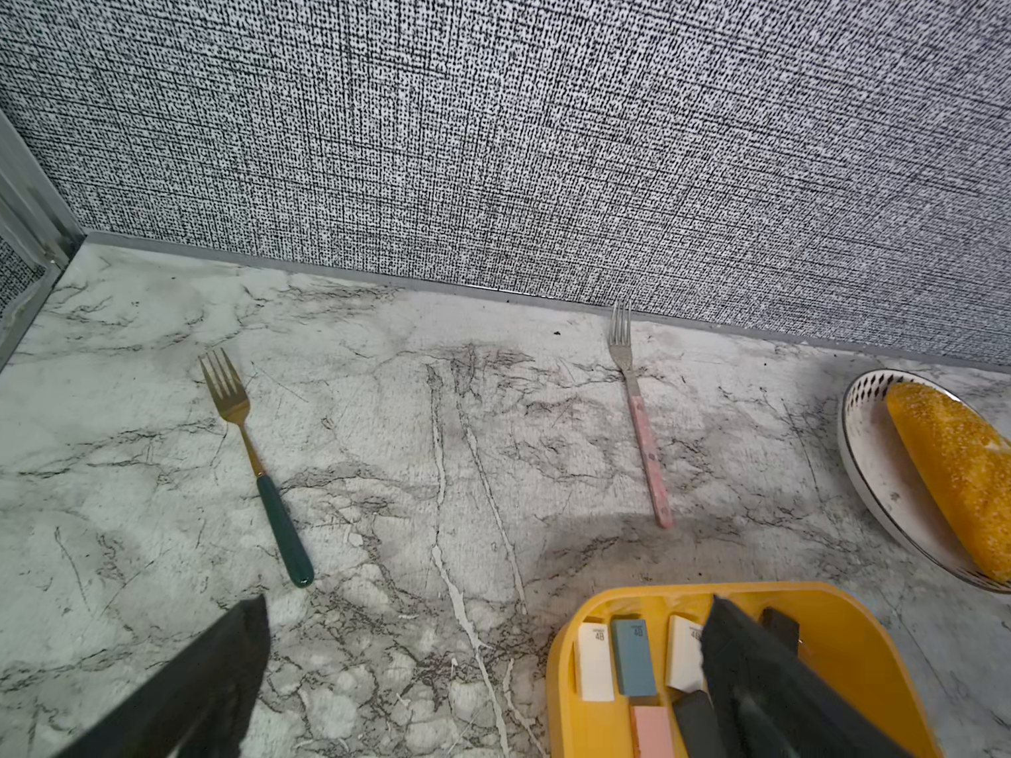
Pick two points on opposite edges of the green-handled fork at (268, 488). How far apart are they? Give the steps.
Real span: about 19.8 cm
Opposite edges: (210, 352), (310, 583)
Span in the image = sqrt((310 - 210)^2 + (583 - 352)^2) = 252 px
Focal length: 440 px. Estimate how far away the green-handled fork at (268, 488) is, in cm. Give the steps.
Depth = focal length * real span / span in the image = 440 * 19.8 / 252 = 34.6 cm
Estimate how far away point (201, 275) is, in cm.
41.2
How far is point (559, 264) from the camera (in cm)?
47.0
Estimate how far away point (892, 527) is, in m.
0.375
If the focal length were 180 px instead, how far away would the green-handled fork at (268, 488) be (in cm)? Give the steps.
Depth = focal length * real span / span in the image = 180 * 19.8 / 252 = 14.1 cm
